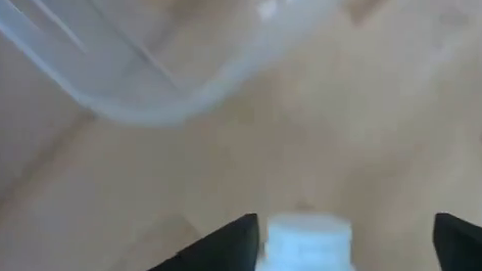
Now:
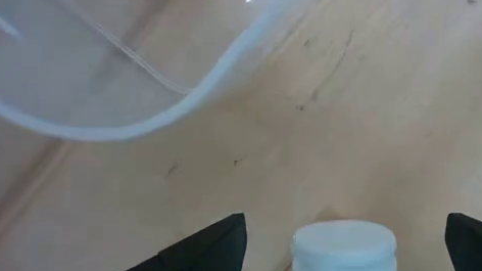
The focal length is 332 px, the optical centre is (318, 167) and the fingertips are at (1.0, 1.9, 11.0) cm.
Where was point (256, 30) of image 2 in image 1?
[263, 46]
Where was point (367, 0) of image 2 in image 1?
[353, 34]
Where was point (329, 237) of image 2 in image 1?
[299, 226]
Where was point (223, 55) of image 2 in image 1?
[230, 66]
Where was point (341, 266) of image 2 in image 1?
[304, 248]
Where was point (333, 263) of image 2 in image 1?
[298, 244]
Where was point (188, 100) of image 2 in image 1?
[196, 100]
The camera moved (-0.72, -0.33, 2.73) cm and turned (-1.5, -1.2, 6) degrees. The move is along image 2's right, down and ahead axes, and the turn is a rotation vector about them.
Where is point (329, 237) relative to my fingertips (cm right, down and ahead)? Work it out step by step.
In image 1: (299, 226)
Lens distortion: small
Without the rotation = (299, 226) rotated by (1.5, 1.2, -6) degrees = (312, 218)
Parallax in y = 218 - 237 = -19 px
Pixels from centre = 218 - 167 = 51 px
Depth = (focal length · move down - pixels from centre · move ahead) / parallax = (332 · (-0.33) - 51 · 2.73) / (-19) = (-109.56 - 139.23) / (-19) = -248.79 / (-19) = 13.1 cm
Right of the camera = (x - centre x) · depth / focal length = (329 - 318) · 13.1 / 332 = 0.4 cm
Down from the camera = (y - centre y) · depth / focal length = (237 - 167) · 13.1 / 332 = 2.8 cm
Offset = (right, down, depth) - fingertips = (0.4, 2.8, 13.1) - (1.0, 1.9, 11.0) = (-0.6, 0.9, 2.1) cm
Between the fingers? no
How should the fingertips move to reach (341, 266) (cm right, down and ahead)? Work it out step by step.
In image 1: (304, 248)
Lens distortion: small
Without the rotation = (304, 248) rotated by (1.5, 1.2, -6) degrees = (319, 239)
Parallax in y = 239 - 266 = -27 px
Pixels from centre = 239 - 167 = 72 px
Depth = (focal length · move down - pixels from centre · move ahead) / parallax = (332 · (-0.33) - 72 · 2.73) / (-27) = (-109.56 - 196.56) / (-27) = -306.12 / (-27) = 11.3 cm
Right of the camera = (x - centre x) · depth / focal length = (341 - 318) · 11.3 / 332 = 0.8 cm
Down from the camera = (y - centre y) · depth / focal length = (266 - 167) · 11.3 / 332 = 3.4 cm
Offset = (right, down, depth) - fingertips = (0.8, 3.4, 11.3) - (1.0, 1.9, 11.0) = (-0.2, 1.5, 0.3) cm
Between the fingers? maybe
